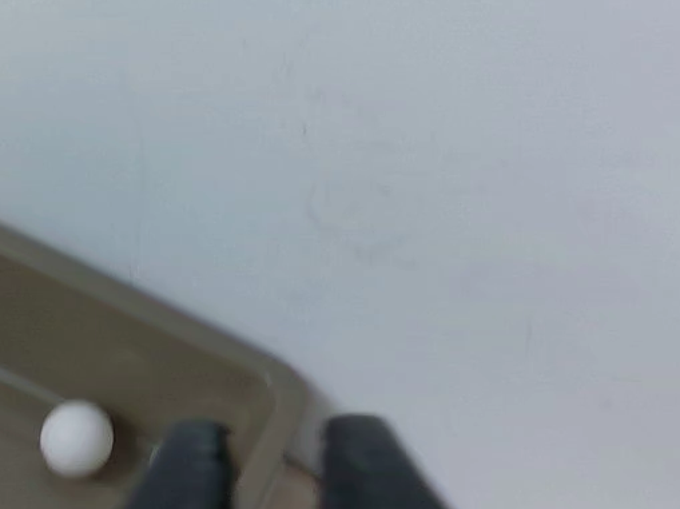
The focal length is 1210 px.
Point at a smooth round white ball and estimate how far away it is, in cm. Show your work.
Pixel: (74, 428)
Opposite edges: (76, 401), (76, 477)
Apparent span = 477 - 401 = 76 px
Actual span ~ 4.1 cm
Distance from the camera = focal length * actual span / apparent span = 1210 * 4.1 / 76 = 65.3 cm
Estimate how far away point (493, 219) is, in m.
0.532
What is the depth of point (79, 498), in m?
0.683
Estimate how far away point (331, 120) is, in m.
0.538
